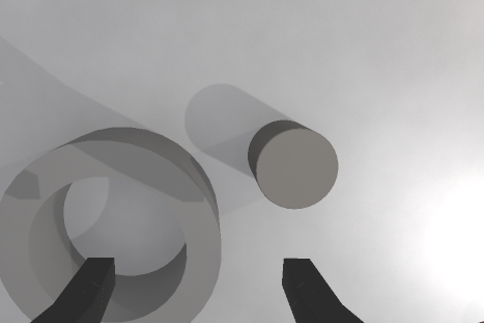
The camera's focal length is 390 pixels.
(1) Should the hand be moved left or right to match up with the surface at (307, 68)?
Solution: Should be right.
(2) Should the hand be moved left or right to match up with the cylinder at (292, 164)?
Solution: Should be right.
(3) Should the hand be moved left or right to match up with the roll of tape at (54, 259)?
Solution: Should be left.
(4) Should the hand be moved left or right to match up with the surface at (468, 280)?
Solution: Should be right.
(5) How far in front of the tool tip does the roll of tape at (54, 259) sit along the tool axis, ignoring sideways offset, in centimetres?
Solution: Roughly 6.3 cm.
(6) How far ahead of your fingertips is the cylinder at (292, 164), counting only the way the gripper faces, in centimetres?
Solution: 5.0 cm ahead.
